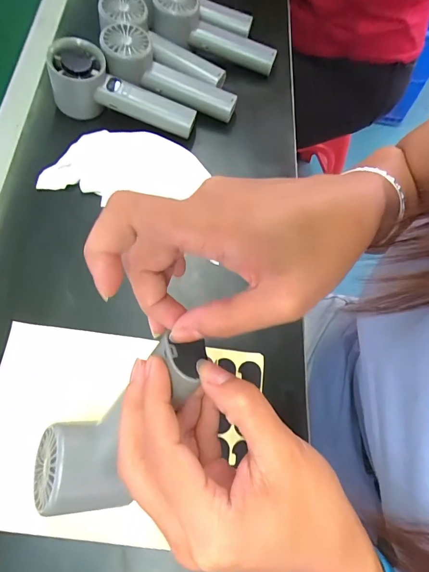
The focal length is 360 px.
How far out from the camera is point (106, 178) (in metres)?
0.38

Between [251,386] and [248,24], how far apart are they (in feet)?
1.56

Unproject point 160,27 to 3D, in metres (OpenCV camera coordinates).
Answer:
(-0.063, -0.299, 0.422)

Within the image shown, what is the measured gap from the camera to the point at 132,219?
0.449ft

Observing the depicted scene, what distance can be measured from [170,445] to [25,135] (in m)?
0.37

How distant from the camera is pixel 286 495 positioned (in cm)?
15.4

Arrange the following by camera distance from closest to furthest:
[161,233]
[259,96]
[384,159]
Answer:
[161,233]
[384,159]
[259,96]

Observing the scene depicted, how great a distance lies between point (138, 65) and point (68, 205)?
0.556 ft

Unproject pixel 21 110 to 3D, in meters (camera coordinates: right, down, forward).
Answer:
(-0.214, -0.195, 0.405)

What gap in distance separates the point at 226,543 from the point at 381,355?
0.13 meters

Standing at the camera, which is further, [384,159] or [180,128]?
[180,128]

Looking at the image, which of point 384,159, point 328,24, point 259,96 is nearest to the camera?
point 384,159

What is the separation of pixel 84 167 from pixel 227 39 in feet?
0.79

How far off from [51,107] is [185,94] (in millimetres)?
149

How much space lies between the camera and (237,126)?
0.45 metres

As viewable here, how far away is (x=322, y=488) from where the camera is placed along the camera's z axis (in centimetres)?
16.5

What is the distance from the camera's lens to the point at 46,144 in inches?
15.43

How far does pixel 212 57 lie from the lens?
448 mm

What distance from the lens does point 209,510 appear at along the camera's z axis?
0.470 ft

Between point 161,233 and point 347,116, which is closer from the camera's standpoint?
point 161,233

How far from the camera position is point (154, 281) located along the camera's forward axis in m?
0.18

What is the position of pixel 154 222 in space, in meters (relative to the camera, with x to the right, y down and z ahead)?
(-0.023, -0.024, 0.139)

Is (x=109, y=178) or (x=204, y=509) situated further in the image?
(x=109, y=178)
